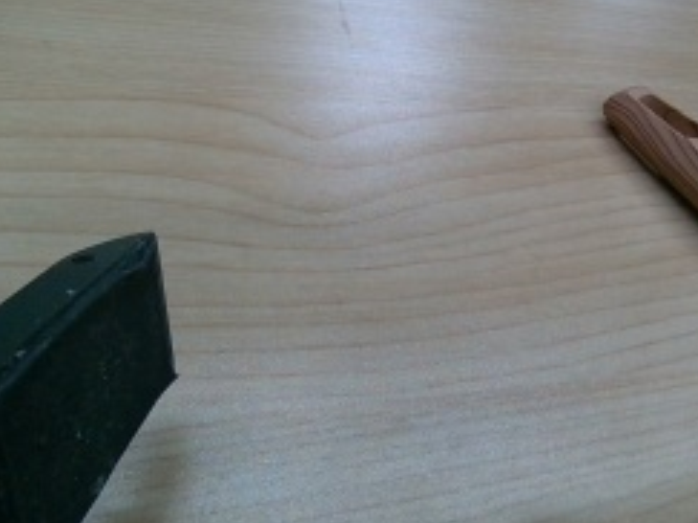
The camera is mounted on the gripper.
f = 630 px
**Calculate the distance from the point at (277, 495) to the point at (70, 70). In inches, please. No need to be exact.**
5 in

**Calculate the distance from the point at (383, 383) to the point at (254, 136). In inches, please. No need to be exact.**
3 in

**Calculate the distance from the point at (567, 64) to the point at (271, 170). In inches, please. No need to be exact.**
4 in

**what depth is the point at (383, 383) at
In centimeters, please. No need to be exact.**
12 cm

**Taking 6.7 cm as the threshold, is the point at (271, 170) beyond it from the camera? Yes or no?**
Yes

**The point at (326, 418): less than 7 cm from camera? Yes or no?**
No

